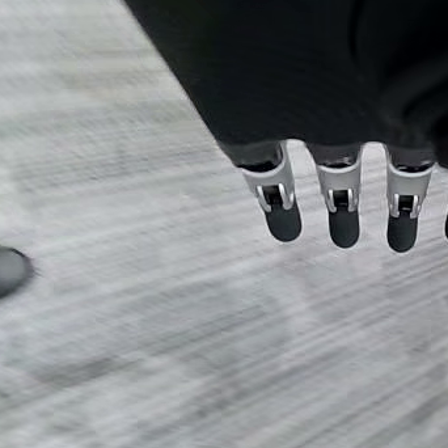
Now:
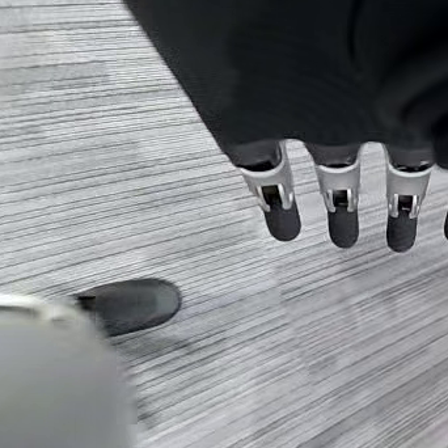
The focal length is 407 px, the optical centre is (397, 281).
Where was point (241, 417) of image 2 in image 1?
[361, 388]
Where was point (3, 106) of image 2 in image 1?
[193, 127]
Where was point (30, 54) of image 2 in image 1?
hidden
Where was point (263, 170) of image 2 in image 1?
on the gripper
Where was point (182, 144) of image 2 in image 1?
hidden
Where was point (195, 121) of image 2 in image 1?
hidden
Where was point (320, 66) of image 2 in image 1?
on the gripper
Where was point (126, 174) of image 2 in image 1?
hidden
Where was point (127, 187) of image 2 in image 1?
hidden
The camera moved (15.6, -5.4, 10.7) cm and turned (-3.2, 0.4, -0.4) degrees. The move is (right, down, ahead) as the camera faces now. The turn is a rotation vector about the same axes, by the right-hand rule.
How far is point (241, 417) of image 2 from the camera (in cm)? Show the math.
Match in image 1: (361, 388)
Lens distortion: small
Without the rotation = (361, 388) rotated by (3.2, -0.4, 0.4) degrees = (358, 364)
Shift in x = 358 - 241 = 117 px
Pixels from centre = 358 - 397 = -39 px
Depth = (focal length × move right - pixels from centre × move ahead) / shift = (407 × 15.6 - (-39) × 10.7) / 117 = (6349.2 - (-417.3)) / 117 = 6766.5 / 117 = 57.8 cm
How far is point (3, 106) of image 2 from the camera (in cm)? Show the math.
Match in image 1: (193, 127)
Lens distortion: small
Without the rotation = (193, 127) rotated by (3.2, -0.4, 0.4) degrees = (186, 98)
Shift in x = 186 - 3 = 183 px
Pixels from centre = 186 - 397 = -211 px
Depth = (focal length × move right - pixels from centre × move ahead) / shift = (407 × 15.6 - (-211) × 10.7) / 183 = (6349.2 - (-2257.7)) / 183 = 8606.9 / 183 = 47.0 cm
